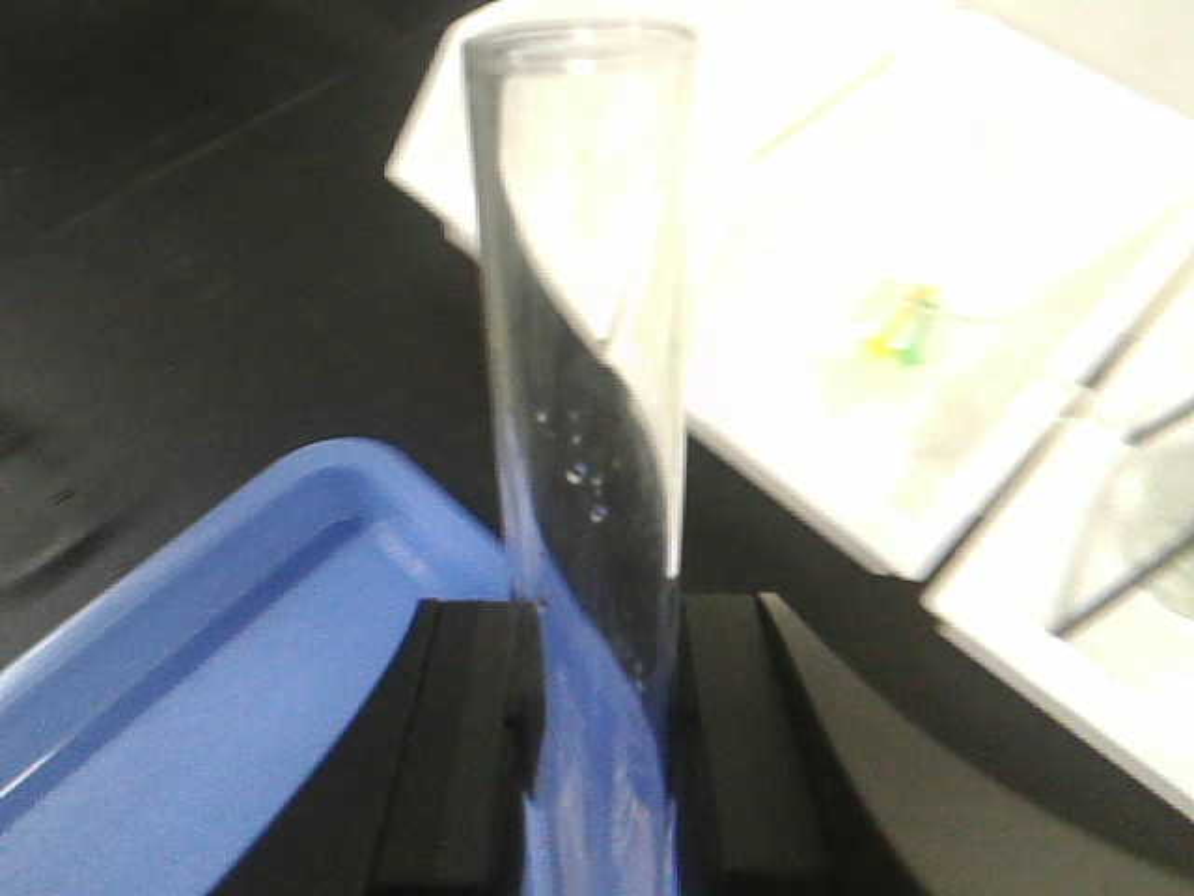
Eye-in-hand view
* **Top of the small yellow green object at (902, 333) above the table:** 3.0 cm.
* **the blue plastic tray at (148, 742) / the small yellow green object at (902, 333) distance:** 36.8 cm.
